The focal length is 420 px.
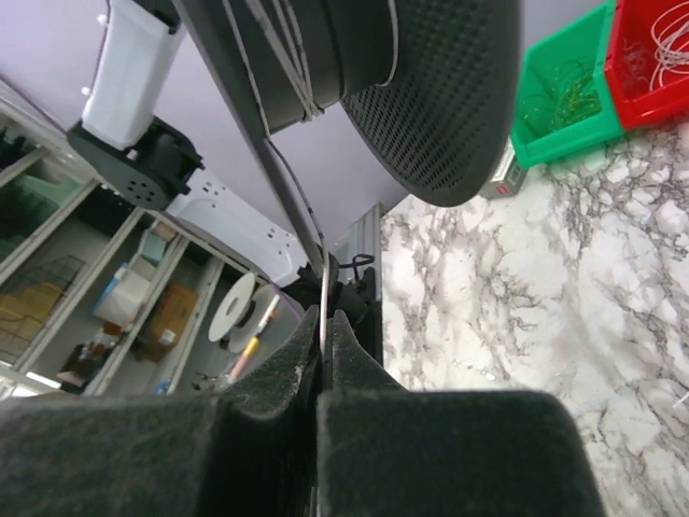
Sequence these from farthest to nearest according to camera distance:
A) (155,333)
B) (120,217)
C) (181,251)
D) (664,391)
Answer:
(181,251) > (120,217) > (155,333) > (664,391)

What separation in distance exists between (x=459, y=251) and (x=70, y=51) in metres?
0.73

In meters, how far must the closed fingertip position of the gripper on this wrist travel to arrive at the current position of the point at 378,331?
0.50

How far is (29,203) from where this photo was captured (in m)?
2.28

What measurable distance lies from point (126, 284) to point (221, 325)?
1.64m

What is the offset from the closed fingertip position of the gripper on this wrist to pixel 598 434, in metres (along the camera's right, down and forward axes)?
(0.201, 0.116, 0.177)

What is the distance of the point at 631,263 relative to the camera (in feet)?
1.25

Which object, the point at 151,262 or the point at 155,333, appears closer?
the point at 155,333

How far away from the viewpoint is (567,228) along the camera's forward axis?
1.517 ft

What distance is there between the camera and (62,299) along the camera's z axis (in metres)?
2.13

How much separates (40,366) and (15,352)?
1.034ft

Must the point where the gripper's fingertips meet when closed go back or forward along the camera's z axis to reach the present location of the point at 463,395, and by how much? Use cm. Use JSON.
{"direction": "back", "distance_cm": 11.5}

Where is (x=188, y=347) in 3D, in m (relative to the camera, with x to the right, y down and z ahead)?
(-0.934, 0.503, 2.470)

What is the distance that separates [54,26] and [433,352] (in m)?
0.79

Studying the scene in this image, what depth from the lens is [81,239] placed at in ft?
7.92

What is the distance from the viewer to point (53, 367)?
2159 mm

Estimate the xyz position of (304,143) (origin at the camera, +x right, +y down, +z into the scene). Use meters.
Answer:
(-0.086, -0.231, 0.826)

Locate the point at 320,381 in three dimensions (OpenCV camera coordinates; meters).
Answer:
(-0.006, 0.024, 0.084)

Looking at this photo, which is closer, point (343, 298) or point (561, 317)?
point (561, 317)

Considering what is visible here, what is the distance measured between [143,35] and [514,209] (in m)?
0.46

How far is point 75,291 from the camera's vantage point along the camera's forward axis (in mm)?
2163

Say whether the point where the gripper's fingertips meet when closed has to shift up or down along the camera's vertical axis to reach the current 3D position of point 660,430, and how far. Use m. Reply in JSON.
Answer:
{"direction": "down", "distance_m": 0.101}

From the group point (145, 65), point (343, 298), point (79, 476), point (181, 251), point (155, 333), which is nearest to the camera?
point (79, 476)

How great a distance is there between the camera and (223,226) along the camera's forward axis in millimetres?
563

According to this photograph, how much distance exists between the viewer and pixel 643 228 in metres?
0.39

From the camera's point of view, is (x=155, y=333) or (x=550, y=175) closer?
(x=550, y=175)

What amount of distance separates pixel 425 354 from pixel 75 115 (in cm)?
77.6
